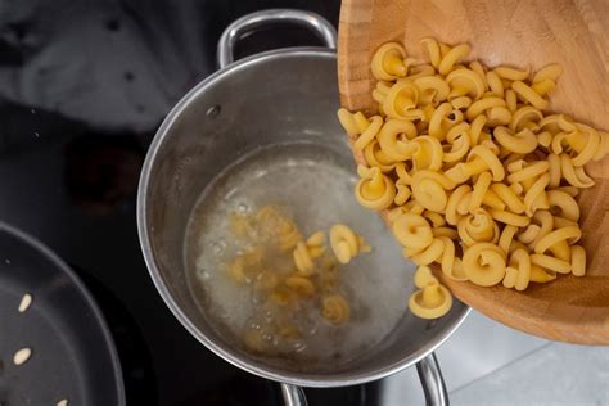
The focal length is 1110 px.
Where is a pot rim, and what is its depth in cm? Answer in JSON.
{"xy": [180, 314], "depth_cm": 62.1}
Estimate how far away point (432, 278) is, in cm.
62.8
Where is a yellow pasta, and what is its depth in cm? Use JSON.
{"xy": [429, 296], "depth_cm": 63.6}
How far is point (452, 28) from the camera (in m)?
0.636
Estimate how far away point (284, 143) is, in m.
0.779
